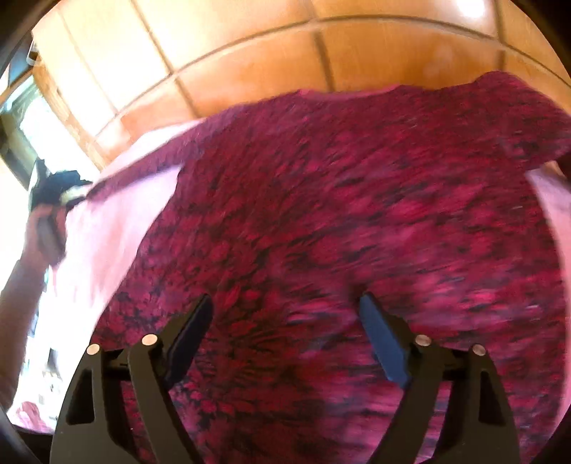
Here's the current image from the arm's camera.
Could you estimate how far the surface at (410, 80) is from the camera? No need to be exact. Roughly 12 inches
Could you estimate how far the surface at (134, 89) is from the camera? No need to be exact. Roughly 18 inches
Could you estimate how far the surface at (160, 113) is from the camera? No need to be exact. Roughly 22 inches
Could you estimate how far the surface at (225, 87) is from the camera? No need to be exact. Roughly 18 inches
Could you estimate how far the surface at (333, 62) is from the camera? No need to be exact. Roughly 13 inches
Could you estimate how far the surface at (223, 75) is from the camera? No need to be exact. Roughly 17 inches
